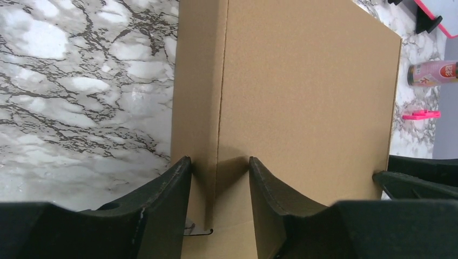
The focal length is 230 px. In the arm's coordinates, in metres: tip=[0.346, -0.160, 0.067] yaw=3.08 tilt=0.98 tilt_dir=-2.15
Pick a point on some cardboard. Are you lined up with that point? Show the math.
Cardboard: pixel (287, 65)
Where the gripper would land, going straight down: (219, 161)
Error right in the image: about 0.048 m
Error up in the image: about 0.065 m
Image right, in the arm's axes = (cos(yaw), sin(yaw)) = (cos(3.08), sin(3.08)) = (-0.998, 0.062)
Image up, in the arm's axes = (-sin(yaw), cos(yaw)) = (-0.062, -0.998)
Move = error right * image right + error up * image up = 0.048 * (-0.998, 0.062) + 0.065 * (-0.062, -0.998) = (-0.052, -0.062) m
New position = tip + move = (0.346, -0.160) + (-0.052, -0.062) = (0.294, -0.222) m
Distance to move = sqrt((-0.052)^2 + (-0.062)^2) = 0.081 m
Lined up (within 0.02 m)? 0.081 >= 0.02, so no
